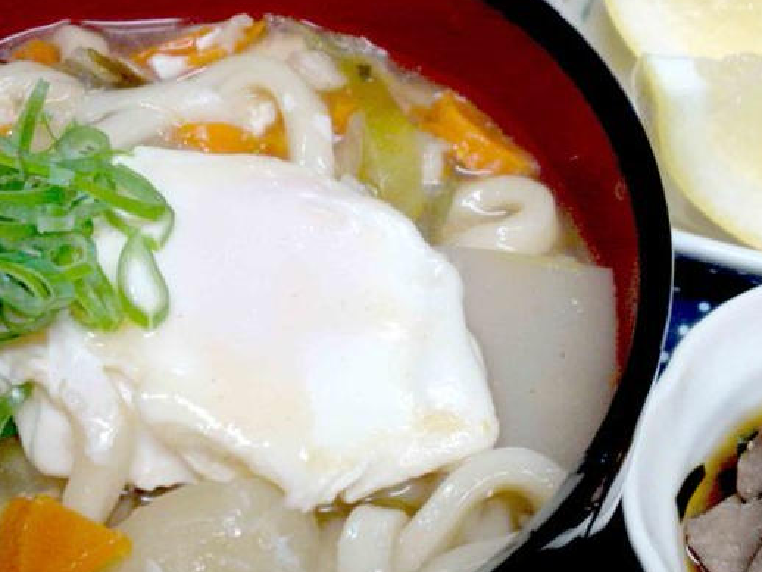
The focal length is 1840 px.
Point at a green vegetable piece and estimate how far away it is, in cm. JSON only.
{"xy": [387, 141], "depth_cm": 35.8}
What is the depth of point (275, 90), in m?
0.361
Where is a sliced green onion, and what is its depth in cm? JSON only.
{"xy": [141, 284], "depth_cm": 31.4}
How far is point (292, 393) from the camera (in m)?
0.311
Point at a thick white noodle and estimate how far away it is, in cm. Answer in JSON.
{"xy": [221, 103], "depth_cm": 36.1}
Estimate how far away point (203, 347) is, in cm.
31.3
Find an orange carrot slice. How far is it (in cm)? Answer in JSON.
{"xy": [474, 137], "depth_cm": 36.3}
